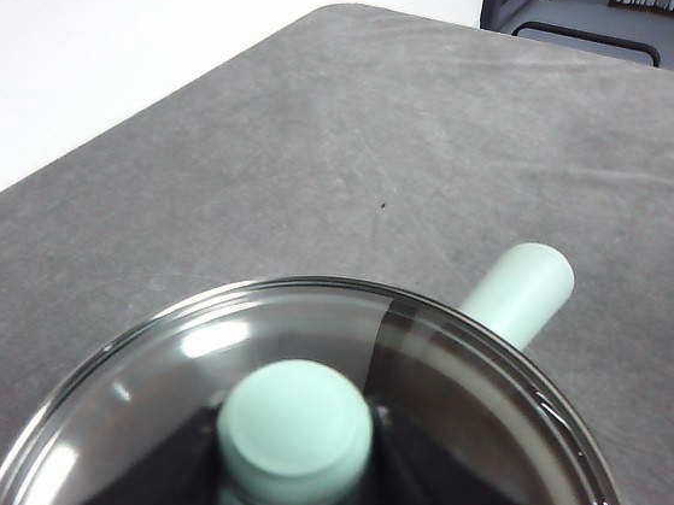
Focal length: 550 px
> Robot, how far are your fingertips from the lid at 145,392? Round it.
About 0.06 meters straight-line.
